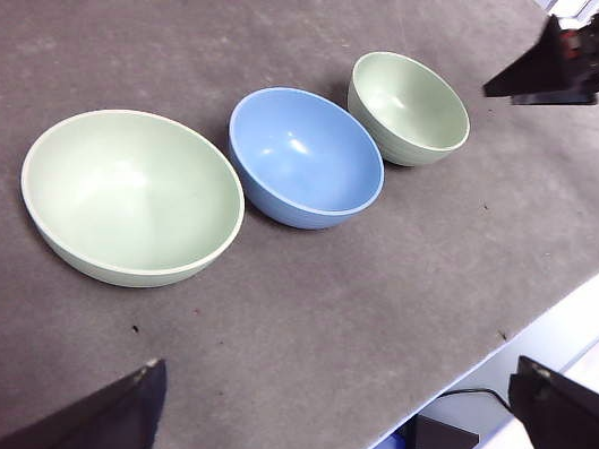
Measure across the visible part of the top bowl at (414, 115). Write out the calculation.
True span ≈ 13.8 cm
Edge pixels: (368, 55), (442, 156)
Span in the image = √((442 − 368)² + (156 − 55)²) = 125 px
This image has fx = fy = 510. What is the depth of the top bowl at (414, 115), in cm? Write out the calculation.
Depth = focal length × true span / span in the image = 510 × 13.8 / 125 = 56.3 cm
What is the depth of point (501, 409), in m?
0.10
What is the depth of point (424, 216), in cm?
53.1
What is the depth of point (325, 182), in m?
0.48
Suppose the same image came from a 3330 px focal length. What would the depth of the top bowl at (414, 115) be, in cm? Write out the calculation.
Depth = focal length × true span / span in the image = 3330 × 13.8 / 125 = 367.6 cm
